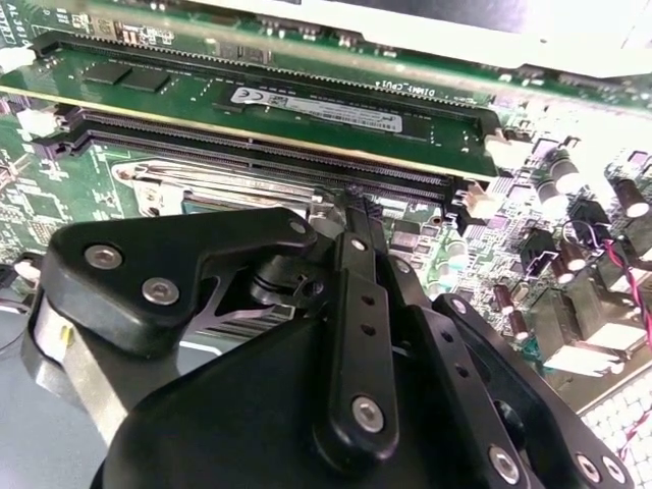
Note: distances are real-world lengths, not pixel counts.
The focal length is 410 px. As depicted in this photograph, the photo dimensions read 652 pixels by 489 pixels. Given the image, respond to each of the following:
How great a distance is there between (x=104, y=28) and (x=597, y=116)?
0.494 ft

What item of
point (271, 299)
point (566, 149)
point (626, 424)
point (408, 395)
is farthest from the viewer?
point (626, 424)

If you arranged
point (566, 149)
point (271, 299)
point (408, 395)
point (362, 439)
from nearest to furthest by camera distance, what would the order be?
1. point (362, 439)
2. point (408, 395)
3. point (271, 299)
4. point (566, 149)

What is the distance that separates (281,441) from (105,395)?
0.098 ft

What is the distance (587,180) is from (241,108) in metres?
0.116

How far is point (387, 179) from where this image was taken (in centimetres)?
14.5

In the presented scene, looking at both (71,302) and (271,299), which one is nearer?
(71,302)

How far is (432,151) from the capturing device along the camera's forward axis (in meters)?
0.107

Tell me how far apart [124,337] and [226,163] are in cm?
9.2

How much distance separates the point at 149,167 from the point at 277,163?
5.3cm

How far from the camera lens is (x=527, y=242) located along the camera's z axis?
159 millimetres

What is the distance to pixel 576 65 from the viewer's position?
4.7 cm

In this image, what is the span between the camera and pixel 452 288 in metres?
0.185

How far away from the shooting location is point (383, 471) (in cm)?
6.2

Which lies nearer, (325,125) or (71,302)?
(71,302)

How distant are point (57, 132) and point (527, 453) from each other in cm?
16.7

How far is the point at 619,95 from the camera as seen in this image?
116 mm

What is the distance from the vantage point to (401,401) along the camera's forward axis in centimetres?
7.7

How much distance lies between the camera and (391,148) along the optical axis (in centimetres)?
10.5

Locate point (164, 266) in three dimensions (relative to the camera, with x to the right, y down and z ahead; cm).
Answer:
(-3.0, 0.5, 7.6)

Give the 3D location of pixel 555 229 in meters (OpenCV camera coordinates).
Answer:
(0.088, -0.005, 0.153)

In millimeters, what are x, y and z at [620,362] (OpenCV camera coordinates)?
(116, 47, 157)

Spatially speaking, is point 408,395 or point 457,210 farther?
point 457,210
